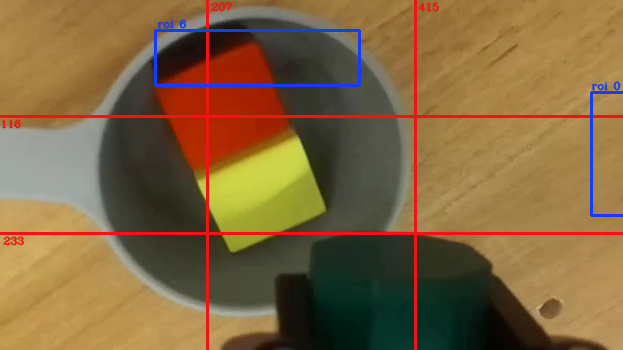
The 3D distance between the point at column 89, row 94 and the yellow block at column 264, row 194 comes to 6.6 cm.
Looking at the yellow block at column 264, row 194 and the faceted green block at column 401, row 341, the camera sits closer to the faceted green block.
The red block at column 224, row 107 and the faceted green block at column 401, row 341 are 9.0 cm apart.
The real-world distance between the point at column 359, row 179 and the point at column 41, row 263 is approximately 11.5 cm.
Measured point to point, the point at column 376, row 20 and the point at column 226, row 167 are 7.3 cm apart.
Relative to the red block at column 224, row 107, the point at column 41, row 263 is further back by 4.0 cm.
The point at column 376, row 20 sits 24.3 cm from the camera.
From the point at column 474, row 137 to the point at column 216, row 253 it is 10.5 cm.
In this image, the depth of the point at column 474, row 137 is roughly 26.6 cm.
